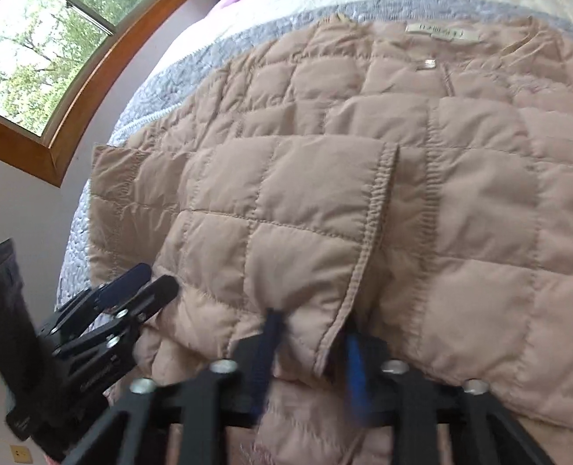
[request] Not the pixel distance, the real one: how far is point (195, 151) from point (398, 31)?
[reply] approx 19.4 centimetres
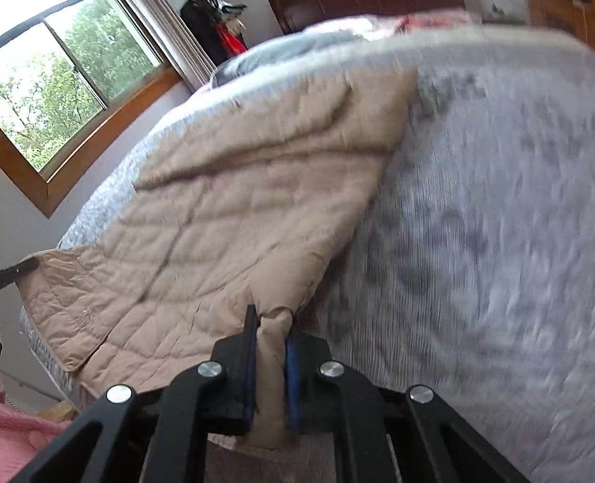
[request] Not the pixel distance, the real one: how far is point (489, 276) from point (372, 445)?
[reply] approx 17.5 centimetres
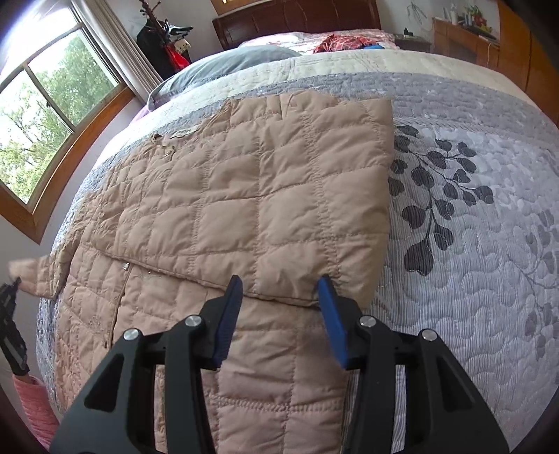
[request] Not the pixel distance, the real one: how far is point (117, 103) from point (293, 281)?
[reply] approx 202.5 centimetres
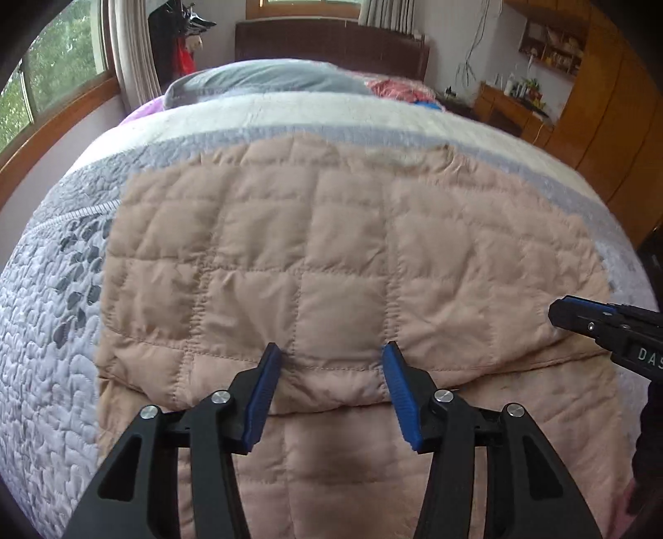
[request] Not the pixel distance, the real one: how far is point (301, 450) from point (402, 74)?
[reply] approx 263.9 centimetres
